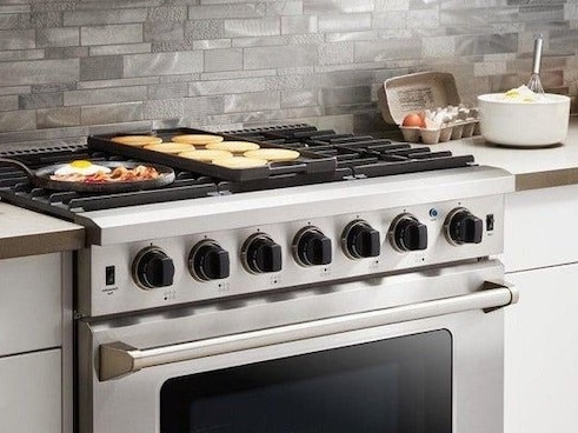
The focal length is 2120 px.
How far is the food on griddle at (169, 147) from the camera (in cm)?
436.6
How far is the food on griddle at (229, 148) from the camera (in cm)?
441.0
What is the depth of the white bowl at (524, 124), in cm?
475.3
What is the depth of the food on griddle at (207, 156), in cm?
426.0
